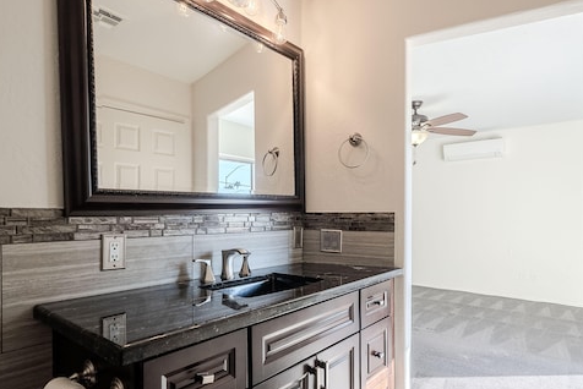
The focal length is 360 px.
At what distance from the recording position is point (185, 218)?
154 centimetres

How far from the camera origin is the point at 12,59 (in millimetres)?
1110

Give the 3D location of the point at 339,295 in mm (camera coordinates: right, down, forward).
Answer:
(189, 394, 1385)

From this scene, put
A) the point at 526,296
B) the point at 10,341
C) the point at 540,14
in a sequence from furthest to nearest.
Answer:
the point at 526,296 → the point at 540,14 → the point at 10,341

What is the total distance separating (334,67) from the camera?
211 cm

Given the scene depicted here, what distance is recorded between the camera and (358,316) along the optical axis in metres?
1.52

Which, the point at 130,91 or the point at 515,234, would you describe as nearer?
the point at 130,91

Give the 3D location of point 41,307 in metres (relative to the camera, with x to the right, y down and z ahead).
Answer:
(-0.73, 0.33, 1.07)

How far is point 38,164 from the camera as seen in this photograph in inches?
45.2

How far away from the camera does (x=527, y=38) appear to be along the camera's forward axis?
2.37 metres

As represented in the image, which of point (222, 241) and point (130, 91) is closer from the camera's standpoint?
point (130, 91)

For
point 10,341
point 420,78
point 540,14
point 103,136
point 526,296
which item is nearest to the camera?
point 10,341

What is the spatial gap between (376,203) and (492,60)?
167 cm

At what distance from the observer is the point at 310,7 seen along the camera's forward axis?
7.29 ft

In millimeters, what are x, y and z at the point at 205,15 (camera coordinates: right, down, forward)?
(-377, -785, 1677)

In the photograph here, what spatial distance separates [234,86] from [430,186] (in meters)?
4.52

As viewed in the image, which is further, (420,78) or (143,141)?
(420,78)

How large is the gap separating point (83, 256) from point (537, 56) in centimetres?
308

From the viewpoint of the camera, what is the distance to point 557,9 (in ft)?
5.12

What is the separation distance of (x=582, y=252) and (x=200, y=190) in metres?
4.91

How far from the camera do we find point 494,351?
291 cm

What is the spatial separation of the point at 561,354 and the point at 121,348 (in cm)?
349

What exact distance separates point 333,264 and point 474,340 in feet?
6.77
